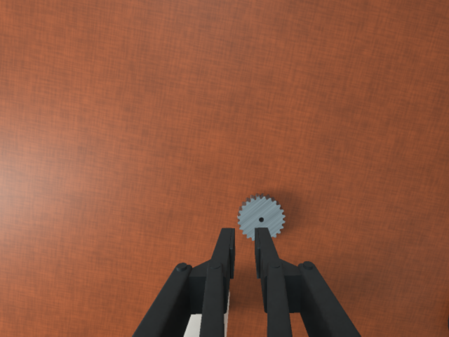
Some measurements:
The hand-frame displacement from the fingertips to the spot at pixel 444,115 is 8 inches to the right, 3 inches up and 4 inches forward.
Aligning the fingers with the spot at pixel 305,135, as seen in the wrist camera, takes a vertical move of 3 inches up.
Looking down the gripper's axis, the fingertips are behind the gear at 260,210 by 3 inches.
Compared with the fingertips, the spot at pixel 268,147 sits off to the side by 1 inch to the right.
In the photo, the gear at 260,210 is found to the right of the gripper.
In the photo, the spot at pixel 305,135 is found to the right of the gripper.
